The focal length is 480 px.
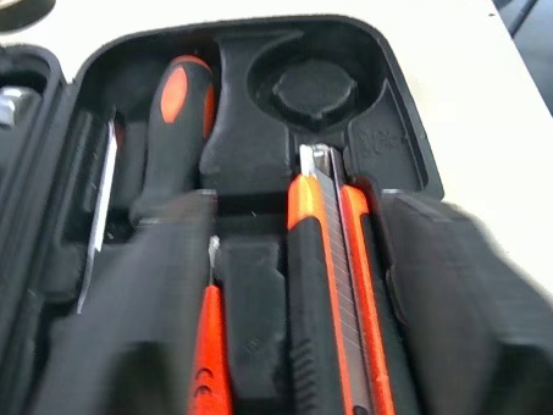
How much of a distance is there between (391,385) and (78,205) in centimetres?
12.3

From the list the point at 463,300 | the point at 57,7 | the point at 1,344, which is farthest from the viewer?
the point at 57,7

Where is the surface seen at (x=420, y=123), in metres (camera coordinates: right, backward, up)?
(0.051, -0.172, 0.030)

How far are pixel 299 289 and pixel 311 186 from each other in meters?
0.038

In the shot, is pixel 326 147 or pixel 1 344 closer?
pixel 1 344

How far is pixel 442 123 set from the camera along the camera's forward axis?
20.4cm

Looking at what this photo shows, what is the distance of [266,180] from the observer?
0.174 m

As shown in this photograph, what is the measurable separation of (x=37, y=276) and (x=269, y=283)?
76 mm

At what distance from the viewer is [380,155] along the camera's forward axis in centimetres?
17.3

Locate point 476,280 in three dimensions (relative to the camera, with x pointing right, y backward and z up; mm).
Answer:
(28, -69, -10)

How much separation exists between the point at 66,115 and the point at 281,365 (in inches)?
5.22

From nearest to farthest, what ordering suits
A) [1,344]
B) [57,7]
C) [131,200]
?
[1,344], [131,200], [57,7]

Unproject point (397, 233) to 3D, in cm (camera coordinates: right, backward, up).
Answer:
(2.8, -11.4, -0.6)

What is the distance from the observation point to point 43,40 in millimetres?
264

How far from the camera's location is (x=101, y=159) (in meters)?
0.192

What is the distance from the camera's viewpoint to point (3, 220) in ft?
0.538

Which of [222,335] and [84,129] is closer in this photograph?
[222,335]

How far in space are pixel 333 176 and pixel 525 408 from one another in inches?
4.27

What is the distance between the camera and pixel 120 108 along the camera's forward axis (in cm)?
21.0

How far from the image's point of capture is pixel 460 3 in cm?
24.7

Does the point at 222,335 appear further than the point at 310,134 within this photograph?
No

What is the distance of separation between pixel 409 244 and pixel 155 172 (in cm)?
10.8

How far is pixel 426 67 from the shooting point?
22.3cm
